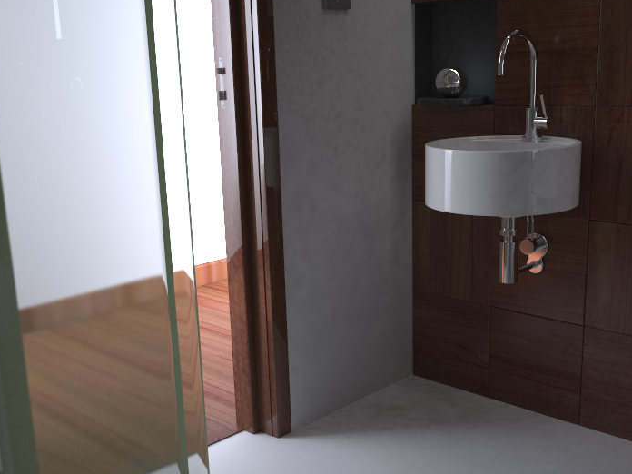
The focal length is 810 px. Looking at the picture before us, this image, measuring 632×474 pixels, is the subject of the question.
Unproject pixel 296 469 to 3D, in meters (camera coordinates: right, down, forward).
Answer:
(-0.05, 0.65, 2.23)

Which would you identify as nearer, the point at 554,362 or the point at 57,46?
the point at 57,46

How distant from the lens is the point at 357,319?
2622 millimetres

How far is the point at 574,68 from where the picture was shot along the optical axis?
2275 mm

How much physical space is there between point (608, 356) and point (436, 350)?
62 centimetres

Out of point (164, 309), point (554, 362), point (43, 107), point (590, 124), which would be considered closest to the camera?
point (43, 107)

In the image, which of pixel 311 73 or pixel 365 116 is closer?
pixel 311 73

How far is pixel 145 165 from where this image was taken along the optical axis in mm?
1087

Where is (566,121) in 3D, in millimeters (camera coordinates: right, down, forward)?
(708, -327, 2315)

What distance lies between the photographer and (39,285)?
99 cm

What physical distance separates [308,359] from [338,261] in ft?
1.04

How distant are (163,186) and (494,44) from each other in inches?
68.0

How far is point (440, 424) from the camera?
2.48m

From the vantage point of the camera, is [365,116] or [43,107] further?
[365,116]

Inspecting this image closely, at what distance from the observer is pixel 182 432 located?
119cm

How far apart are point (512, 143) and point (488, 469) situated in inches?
36.3

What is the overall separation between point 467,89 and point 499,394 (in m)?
1.00

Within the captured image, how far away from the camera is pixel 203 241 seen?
4.14 meters

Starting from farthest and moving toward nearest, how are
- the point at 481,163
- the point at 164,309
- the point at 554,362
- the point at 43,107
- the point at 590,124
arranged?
the point at 554,362, the point at 590,124, the point at 481,163, the point at 164,309, the point at 43,107

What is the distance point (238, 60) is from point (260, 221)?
449mm

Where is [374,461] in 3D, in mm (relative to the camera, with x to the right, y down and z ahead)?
(165, 635, 2262)

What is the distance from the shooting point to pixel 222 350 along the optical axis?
317cm

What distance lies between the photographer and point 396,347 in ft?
9.16
